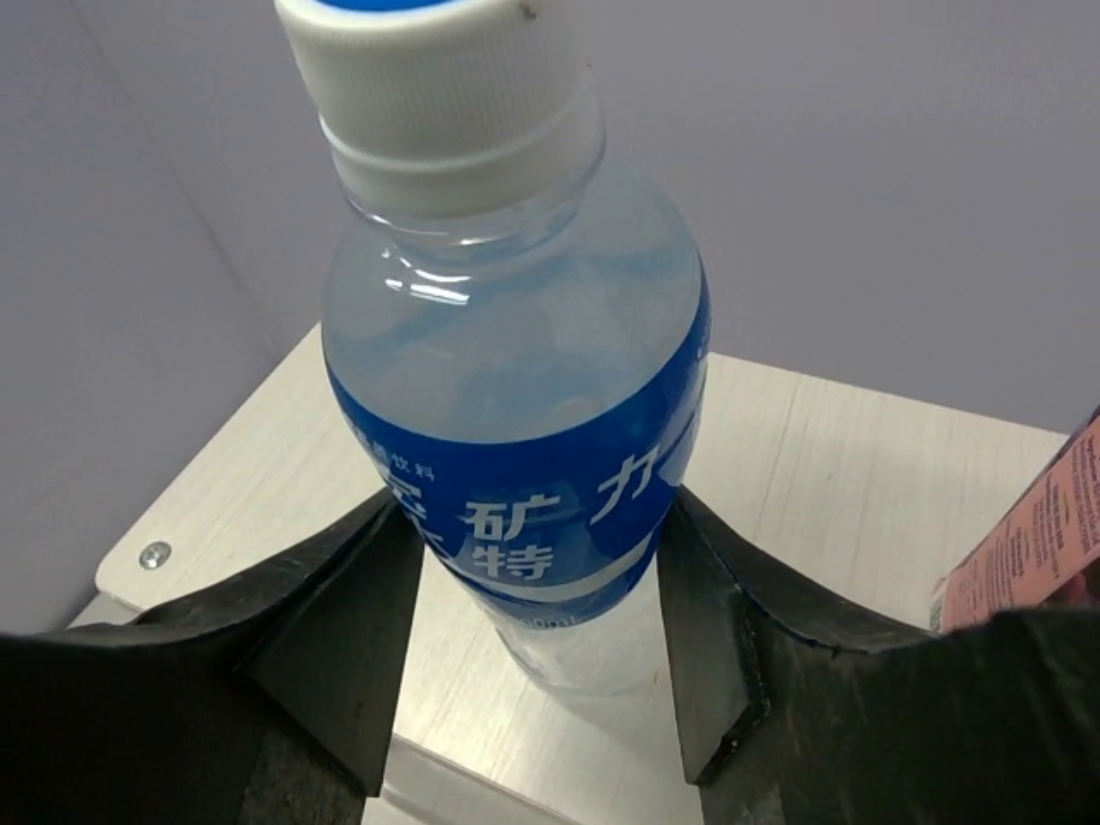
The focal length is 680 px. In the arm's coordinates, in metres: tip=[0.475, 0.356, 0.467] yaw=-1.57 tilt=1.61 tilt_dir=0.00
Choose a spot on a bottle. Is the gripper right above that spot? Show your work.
Bottle: at (518, 322)
Spot straight below the gripper: (578, 664)
Error right in the image ~ 0.006 m, ignoring height (the point only appears left of the landing spot because of the viewpoint)
Error up in the image ~ -0.022 m, ignoring height (the point only appears above the landing spot because of the viewpoint)
Image right, in the arm's axes = (cos(yaw), sin(yaw)) = (cos(-1.57), sin(-1.57)) = (0.001, -1.000)
Image up, in the arm's axes = (-sin(yaw), cos(yaw)) = (1.000, 0.001)
Move = error right * image right + error up * image up = 0.006 * (0.001, -1.000) + (-0.022) * (1.000, 0.001) = (-0.022, -0.006) m
Target = tip + move = (0.475, 0.356) + (-0.022, -0.006) = (0.453, 0.350) m
Length of the move = sqrt((-0.022)**2 + (-0.006)**2) = 0.023 m
Lined up (within 0.02 m)? 0.023 >= 0.02, so no
